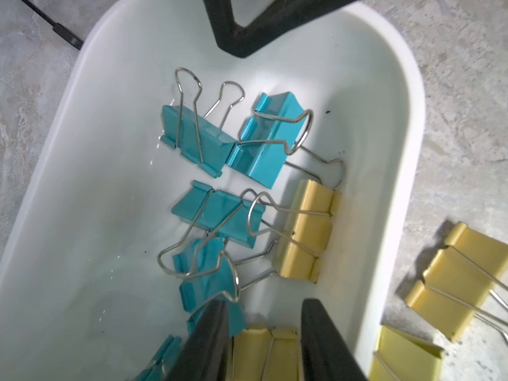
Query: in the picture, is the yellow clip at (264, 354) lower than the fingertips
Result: Yes.
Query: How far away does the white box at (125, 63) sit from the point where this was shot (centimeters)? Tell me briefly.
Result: Close to 14.7 cm.
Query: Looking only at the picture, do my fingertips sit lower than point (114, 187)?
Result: Yes.
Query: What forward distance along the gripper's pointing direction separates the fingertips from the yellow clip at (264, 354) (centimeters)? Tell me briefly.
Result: Roughly 2.1 cm.
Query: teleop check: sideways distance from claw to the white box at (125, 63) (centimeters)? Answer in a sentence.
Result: It's 8.0 cm left.
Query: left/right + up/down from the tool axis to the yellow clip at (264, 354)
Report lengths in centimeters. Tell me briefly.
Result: About 0.0 cm right and 6.3 cm down.
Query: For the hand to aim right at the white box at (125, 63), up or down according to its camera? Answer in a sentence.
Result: The gripper should go up.
